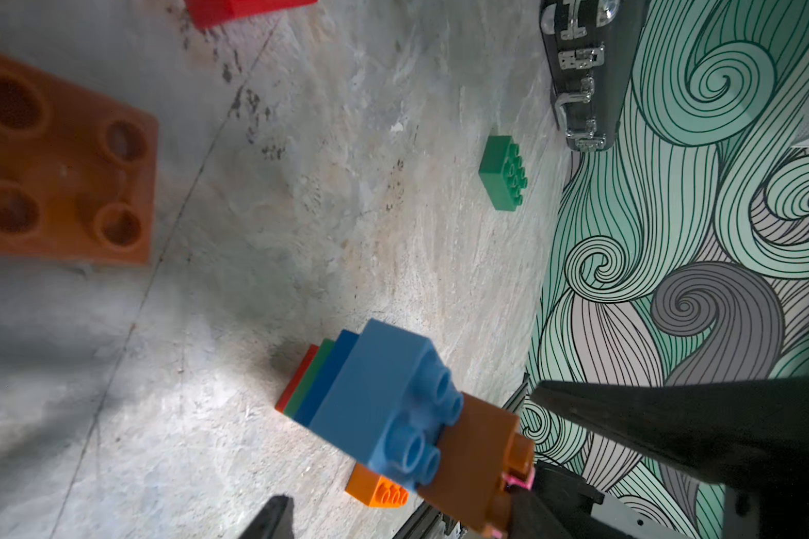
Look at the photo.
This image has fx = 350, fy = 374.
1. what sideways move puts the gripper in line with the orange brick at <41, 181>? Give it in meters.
Something like 0.068 m left.
